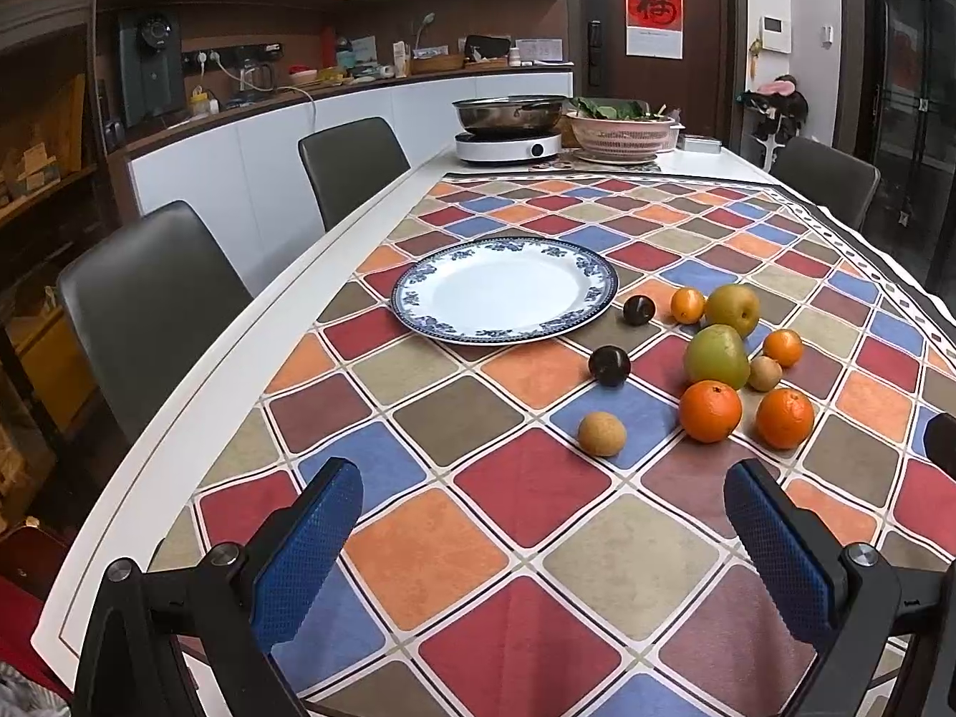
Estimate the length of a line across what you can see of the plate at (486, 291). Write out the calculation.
Actual size ≈ 21.7 cm
Edges: (390, 294), (617, 287)
Size in the image = √((617 - 390)² + (294 - 287)²) = 227 px
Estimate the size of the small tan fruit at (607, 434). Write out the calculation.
Actual size ≈ 2.9 cm
Edges: (577, 434), (626, 434)
Size in the image = 626 - 577 = 49 px
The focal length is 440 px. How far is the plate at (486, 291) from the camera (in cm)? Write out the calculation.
Depth = focal length × actual size / size in the image = 440 × 21.7 / 227 = 42.1 cm
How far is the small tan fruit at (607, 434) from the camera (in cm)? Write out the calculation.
Depth = focal length × actual size / size in the image = 440 × 2.9 / 49 = 26.0 cm
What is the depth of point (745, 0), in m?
1.695
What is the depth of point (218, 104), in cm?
108.7
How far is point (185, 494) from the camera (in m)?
0.216
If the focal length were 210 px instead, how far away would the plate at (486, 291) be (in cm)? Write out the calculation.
Depth = focal length × actual size / size in the image = 210 × 21.7 / 227 = 20.1 cm
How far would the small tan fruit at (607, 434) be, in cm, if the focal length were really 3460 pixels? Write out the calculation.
Depth = focal length × actual size / size in the image = 3460 × 2.9 / 49 = 204.8 cm
